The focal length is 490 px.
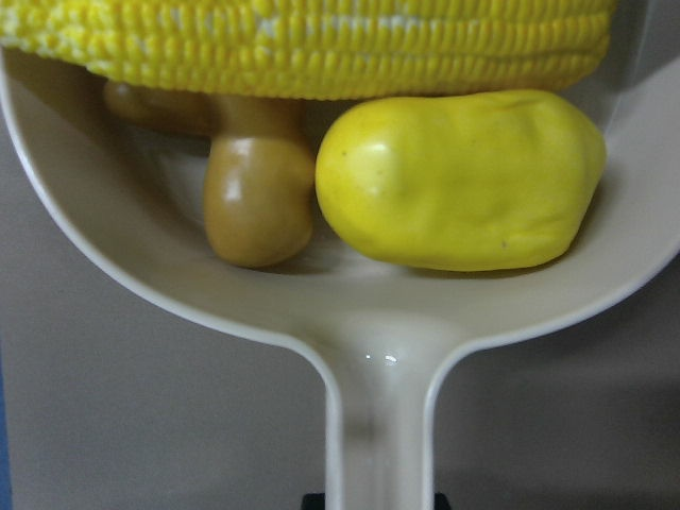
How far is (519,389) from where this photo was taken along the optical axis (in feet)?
0.687

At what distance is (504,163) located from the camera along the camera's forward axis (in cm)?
14.4

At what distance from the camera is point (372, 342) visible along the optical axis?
0.146 m

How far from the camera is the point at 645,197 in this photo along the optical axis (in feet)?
0.529

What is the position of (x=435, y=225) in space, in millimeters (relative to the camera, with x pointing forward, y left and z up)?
(148, -28, 10)

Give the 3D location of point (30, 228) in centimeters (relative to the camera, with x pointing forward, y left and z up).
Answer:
(19.7, 12.4, 1.2)

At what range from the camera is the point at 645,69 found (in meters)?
0.180

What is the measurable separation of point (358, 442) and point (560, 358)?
0.378 feet

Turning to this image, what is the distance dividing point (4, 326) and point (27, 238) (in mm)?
38

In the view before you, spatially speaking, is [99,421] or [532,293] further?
[99,421]

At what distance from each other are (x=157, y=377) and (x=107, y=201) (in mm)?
86

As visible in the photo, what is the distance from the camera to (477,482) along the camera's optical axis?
21.5 centimetres

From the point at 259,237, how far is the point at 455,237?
0.200 ft

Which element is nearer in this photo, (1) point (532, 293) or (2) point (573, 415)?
(1) point (532, 293)

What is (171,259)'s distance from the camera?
157 mm

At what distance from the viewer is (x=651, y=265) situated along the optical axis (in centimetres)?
13.8

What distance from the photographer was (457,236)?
150 millimetres

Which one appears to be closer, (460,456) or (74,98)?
(74,98)

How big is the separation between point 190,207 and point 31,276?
7.7 cm

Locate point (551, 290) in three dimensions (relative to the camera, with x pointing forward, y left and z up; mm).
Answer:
(151, -64, -10)

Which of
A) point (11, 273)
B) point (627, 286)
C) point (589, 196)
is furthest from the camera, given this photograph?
point (11, 273)

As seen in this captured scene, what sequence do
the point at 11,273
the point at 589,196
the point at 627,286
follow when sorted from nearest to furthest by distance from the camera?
the point at 627,286 < the point at 589,196 < the point at 11,273

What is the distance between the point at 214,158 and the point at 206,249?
32 mm
